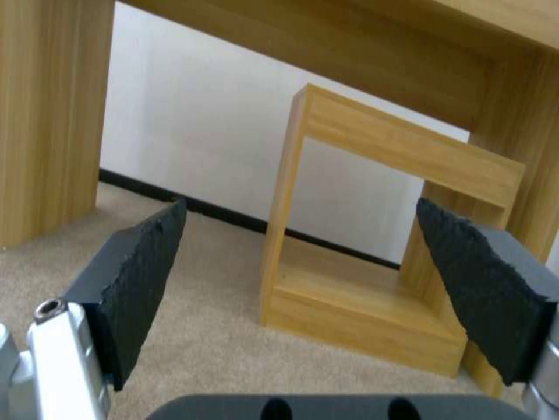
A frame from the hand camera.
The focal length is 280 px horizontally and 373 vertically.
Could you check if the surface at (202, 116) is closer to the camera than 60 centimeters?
No.

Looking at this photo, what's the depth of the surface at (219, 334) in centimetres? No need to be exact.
~75 centimeters.

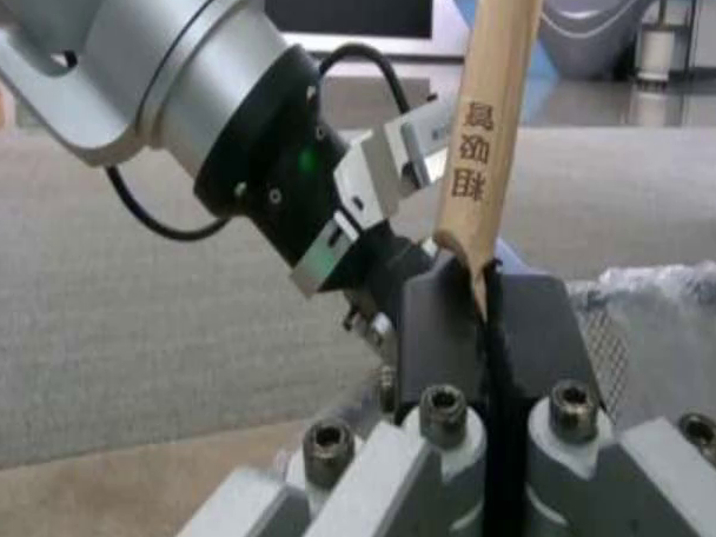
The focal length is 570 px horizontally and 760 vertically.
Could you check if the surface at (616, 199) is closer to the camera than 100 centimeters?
No.

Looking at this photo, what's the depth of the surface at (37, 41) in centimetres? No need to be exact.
~23 centimeters.

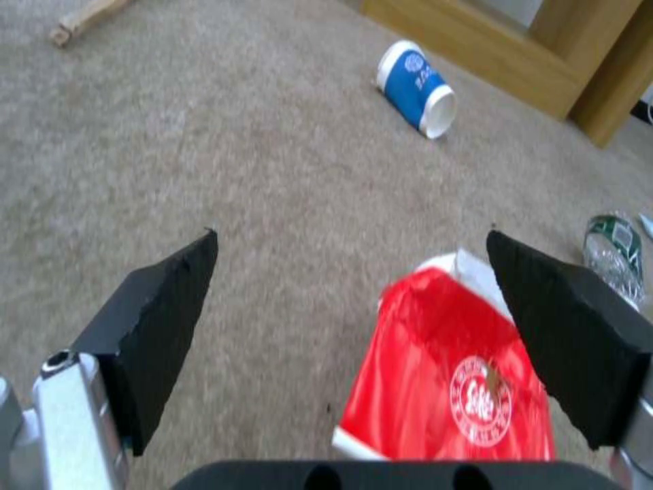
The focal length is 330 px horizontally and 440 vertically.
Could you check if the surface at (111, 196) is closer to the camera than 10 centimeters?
No.

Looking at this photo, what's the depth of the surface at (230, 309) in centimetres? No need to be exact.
~23 centimeters.

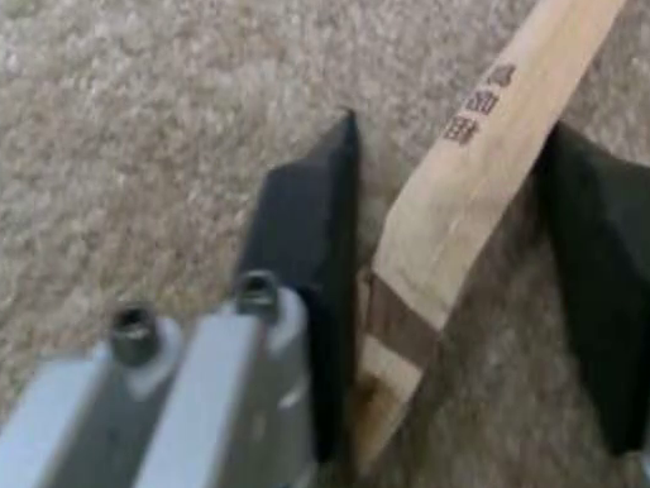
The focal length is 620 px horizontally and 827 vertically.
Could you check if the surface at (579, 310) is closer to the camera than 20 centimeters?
Yes.

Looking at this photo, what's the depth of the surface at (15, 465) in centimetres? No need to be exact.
~7 centimeters.

